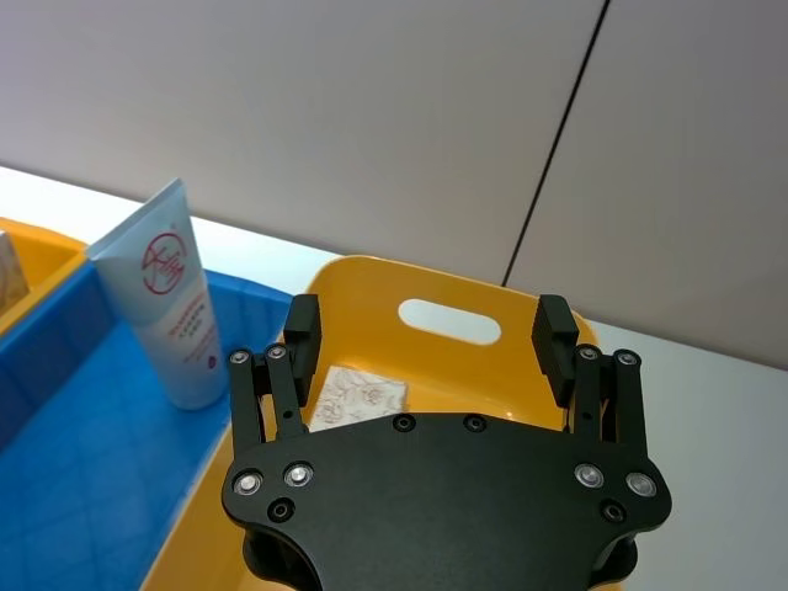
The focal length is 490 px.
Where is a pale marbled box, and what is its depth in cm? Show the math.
Location: (356, 402)
Opposite edges: (319, 398), (406, 398)
Span in pixels = 406 - 319 = 87 px
True span ≈ 6.8 cm
Depth = focal length · true span / span in pixels = 490 · 6.8 / 87 = 38.3 cm
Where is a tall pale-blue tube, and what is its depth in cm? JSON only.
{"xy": [174, 296], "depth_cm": 30.3}
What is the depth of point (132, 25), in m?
0.41
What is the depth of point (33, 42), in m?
0.44
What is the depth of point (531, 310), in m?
0.35
